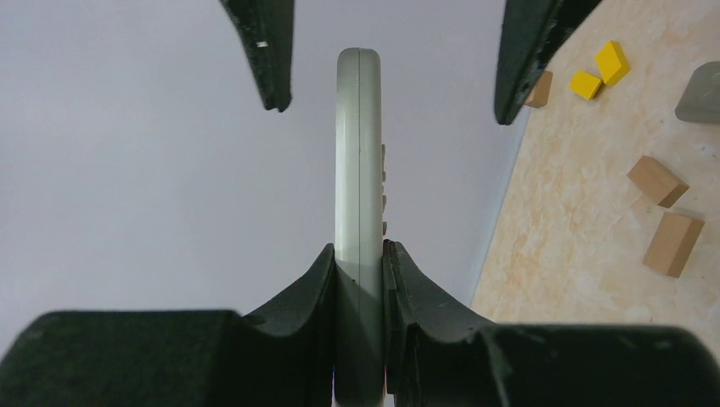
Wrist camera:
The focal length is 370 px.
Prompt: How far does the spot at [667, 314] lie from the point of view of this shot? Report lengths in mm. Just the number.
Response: 303

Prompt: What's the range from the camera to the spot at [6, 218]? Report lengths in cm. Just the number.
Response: 57.2

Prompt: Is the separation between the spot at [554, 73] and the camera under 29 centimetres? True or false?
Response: False.

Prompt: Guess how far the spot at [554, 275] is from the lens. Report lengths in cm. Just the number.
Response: 44.7

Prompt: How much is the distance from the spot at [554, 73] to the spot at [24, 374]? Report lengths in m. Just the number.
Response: 0.633

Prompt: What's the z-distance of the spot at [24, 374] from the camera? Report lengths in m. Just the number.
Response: 0.030

